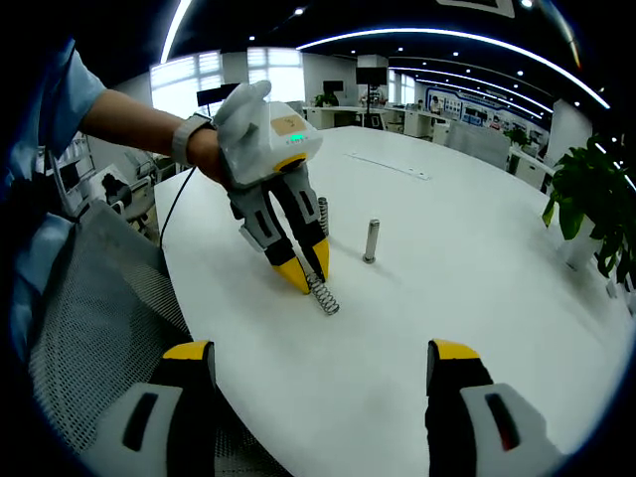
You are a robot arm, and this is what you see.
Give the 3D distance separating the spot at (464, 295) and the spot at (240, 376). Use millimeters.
~267 millimeters
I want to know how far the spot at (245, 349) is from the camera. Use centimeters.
I'd estimate 18.0 centimeters.
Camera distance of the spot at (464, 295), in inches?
The spot at (464, 295) sits about 8.4 inches away.
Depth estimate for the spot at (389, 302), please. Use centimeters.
That's 21.9 centimeters.
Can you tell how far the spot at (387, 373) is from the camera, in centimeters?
It's 15.8 centimeters away.
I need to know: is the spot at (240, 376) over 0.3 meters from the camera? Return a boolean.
False
